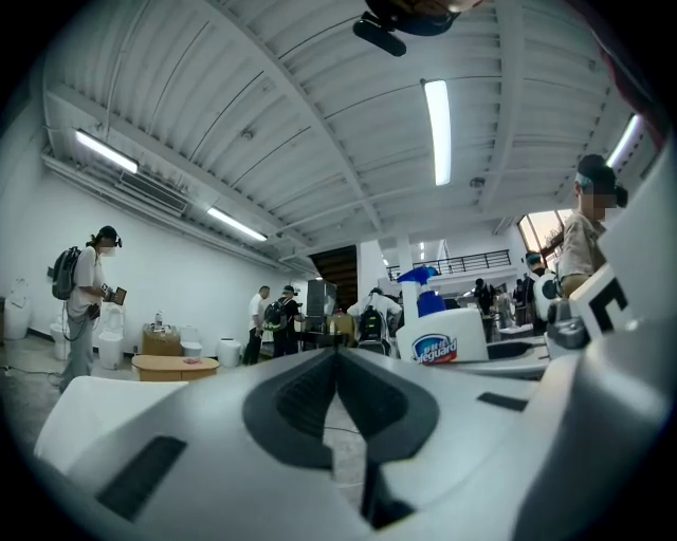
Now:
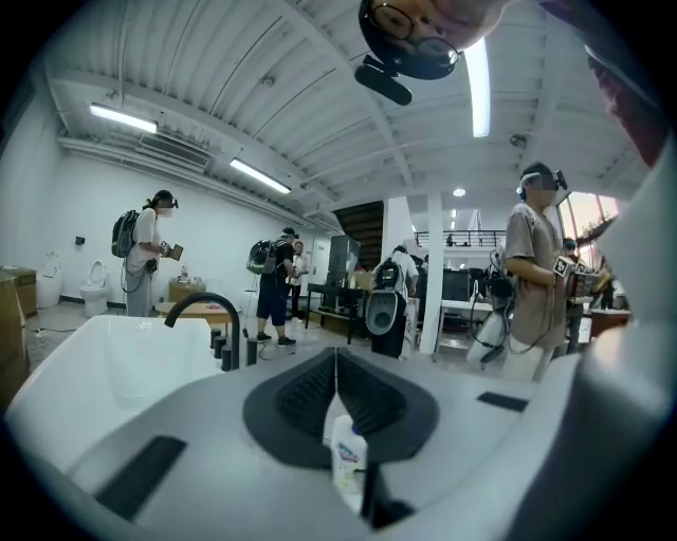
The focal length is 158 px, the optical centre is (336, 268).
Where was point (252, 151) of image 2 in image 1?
[229, 200]
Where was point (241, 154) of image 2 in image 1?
[218, 202]
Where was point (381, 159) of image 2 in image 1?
[352, 208]
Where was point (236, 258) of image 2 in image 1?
[212, 304]
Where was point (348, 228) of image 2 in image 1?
[324, 271]
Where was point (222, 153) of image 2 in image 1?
[200, 200]
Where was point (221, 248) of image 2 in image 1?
[196, 295]
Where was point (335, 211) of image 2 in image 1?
[311, 256]
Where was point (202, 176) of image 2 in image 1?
[179, 220]
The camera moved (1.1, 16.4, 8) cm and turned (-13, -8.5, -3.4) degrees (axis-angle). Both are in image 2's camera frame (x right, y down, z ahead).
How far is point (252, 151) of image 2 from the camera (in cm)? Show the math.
In image 1: (229, 200)
Lens distortion: too large to triangulate
Estimated depth ≈ 184.4 cm
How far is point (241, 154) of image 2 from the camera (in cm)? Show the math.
In image 1: (218, 202)
Lens distortion: too large to triangulate
Estimated depth ≈ 201.1 cm
